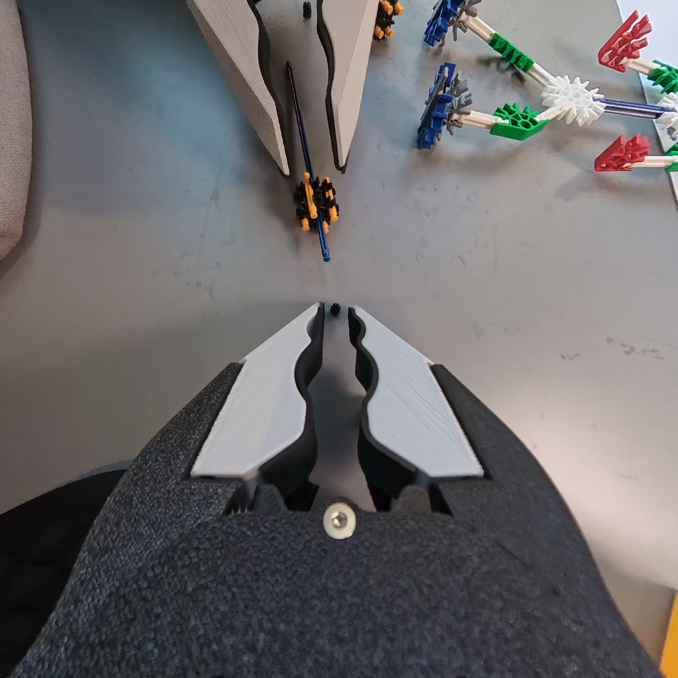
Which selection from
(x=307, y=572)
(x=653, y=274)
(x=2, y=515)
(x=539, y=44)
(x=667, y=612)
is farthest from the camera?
(x=539, y=44)

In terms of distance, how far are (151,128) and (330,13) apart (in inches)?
4.74

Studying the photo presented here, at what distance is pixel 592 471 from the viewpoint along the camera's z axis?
15.4 centimetres

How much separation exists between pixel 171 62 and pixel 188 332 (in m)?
0.168

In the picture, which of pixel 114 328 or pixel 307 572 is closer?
pixel 307 572

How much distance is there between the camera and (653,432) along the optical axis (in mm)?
161

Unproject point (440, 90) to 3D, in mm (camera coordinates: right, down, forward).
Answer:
(53, -130, 149)

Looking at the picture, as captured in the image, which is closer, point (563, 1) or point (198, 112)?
point (198, 112)

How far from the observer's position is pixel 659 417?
16.2cm

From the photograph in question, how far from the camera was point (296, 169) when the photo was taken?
16.8 cm

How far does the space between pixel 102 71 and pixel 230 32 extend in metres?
0.122

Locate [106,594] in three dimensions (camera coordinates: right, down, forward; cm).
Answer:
(-3.8, 4.1, 4.6)

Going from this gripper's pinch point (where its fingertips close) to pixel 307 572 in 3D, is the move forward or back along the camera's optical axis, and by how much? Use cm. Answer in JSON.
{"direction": "back", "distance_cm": 10.7}

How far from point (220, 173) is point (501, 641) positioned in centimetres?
20.6

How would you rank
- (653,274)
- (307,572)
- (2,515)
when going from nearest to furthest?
(307,572)
(2,515)
(653,274)

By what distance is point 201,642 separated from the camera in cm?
3.9

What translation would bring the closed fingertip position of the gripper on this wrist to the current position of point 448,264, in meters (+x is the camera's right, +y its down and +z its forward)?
(0.064, -0.029, 0.015)

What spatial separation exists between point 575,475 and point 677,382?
0.087 metres

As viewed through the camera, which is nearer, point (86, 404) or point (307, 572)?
point (307, 572)

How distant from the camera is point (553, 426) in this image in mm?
156

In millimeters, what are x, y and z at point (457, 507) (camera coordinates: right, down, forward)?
(24, 34, 58)

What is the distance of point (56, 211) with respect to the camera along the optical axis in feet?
0.498

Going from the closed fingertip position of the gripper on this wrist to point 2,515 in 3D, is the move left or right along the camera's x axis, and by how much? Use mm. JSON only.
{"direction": "left", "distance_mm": 143}

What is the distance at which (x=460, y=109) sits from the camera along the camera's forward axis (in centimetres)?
15.7

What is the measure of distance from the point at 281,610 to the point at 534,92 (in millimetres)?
294

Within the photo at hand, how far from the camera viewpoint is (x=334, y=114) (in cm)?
12.3

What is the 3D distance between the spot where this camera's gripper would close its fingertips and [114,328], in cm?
11.5
